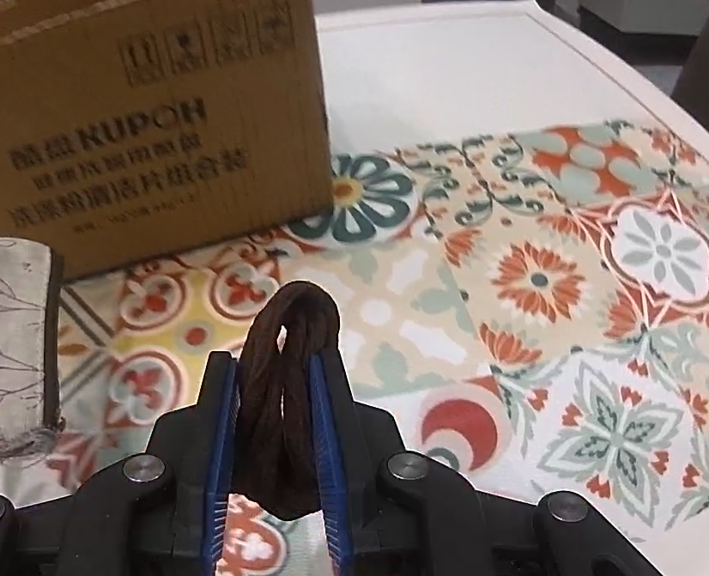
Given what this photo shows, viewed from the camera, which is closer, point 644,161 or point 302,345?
point 302,345

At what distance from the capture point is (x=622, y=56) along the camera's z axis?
2015 millimetres

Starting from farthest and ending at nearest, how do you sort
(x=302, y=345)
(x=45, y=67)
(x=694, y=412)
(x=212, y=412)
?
(x=694, y=412) → (x=45, y=67) → (x=302, y=345) → (x=212, y=412)

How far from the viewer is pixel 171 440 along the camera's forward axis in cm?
8.9

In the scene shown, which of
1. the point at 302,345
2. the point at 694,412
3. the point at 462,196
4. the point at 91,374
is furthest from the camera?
the point at 462,196

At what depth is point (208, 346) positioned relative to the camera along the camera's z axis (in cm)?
25.5

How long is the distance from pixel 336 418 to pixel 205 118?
193 millimetres

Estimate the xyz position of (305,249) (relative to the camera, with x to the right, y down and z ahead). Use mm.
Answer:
(-28, -22, 299)

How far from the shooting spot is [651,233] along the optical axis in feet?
0.967

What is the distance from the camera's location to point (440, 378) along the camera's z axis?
239 mm

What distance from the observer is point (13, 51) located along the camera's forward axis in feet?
0.589

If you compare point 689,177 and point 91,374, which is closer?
point 91,374

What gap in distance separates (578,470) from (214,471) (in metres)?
0.178

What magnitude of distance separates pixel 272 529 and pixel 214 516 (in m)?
0.132

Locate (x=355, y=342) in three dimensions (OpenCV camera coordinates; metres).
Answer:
(0.001, 0.026, 0.254)

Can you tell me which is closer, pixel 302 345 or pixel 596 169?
pixel 302 345

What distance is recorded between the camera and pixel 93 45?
0.195 meters

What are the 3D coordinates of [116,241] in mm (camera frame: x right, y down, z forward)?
(-132, -24, 273)

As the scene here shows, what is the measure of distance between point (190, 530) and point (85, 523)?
0.016m

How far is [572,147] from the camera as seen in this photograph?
35.9 cm

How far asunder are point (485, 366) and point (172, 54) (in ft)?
0.668

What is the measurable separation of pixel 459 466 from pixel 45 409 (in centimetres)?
15.9

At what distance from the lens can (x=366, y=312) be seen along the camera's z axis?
26.7 cm
